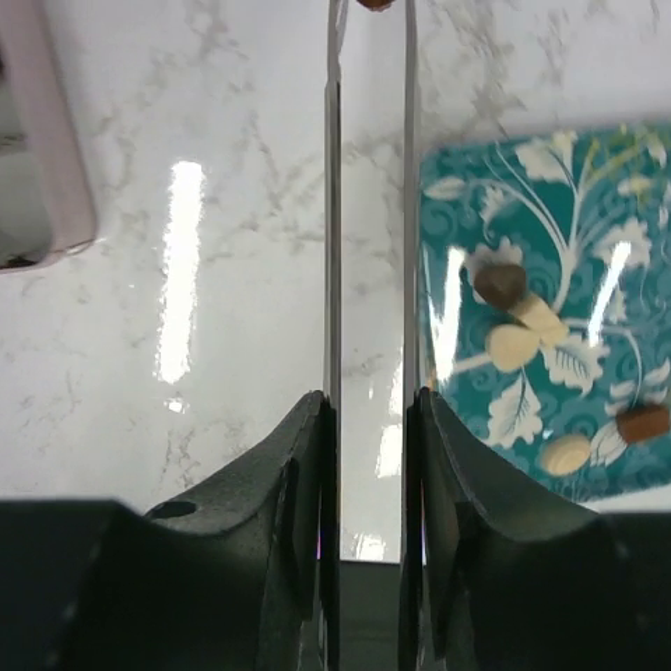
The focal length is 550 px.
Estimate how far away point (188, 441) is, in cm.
36.5
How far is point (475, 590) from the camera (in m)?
0.06
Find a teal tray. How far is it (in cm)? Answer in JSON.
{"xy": [653, 231], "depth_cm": 36.8}
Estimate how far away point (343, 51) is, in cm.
31.1
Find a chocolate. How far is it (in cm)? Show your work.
Position in the image: (643, 422)
Opposite edges: (617, 429), (669, 415)
Size in the image = sqrt((669 - 617)^2 + (429 - 415)^2) = 54 px
Real size ≈ 3.9 cm
Distance from the camera = focal length * real size / size in the image = 550 * 3.9 / 54 = 39.7 cm
